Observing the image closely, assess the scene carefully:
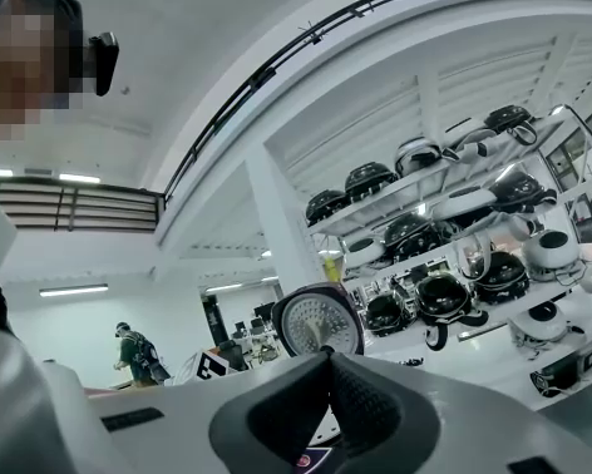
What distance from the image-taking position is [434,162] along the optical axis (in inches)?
32.56

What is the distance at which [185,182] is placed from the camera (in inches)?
83.23

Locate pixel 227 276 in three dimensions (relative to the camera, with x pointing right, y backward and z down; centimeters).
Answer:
(-209.9, -565.0, 115.8)

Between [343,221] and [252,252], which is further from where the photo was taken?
[252,252]

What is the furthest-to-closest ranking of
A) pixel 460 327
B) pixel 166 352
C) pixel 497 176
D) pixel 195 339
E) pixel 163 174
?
pixel 163 174 → pixel 195 339 → pixel 166 352 → pixel 497 176 → pixel 460 327

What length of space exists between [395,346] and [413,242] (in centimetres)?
61.1

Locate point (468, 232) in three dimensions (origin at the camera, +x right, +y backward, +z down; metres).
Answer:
(0.832, -0.701, -0.047)

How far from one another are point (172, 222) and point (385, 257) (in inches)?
107.10

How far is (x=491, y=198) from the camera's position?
63.0 centimetres

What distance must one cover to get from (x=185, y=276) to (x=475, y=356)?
17.475 ft

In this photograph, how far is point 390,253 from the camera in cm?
104.6

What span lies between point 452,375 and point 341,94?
2.07m

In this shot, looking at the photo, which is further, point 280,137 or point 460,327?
point 280,137

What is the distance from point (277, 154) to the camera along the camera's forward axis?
161.0 centimetres

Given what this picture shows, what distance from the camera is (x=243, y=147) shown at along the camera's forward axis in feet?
5.31

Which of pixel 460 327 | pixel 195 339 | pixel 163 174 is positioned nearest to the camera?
pixel 460 327

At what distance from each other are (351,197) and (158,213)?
11.507ft

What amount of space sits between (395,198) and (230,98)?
2.40m

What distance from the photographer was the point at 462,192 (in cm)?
77.6

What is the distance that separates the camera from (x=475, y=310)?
0.72 metres

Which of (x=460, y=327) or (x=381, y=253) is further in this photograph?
(x=381, y=253)

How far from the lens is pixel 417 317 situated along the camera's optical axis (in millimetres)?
1051

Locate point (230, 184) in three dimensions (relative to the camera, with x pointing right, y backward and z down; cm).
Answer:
(-64.9, -185.4, -51.2)
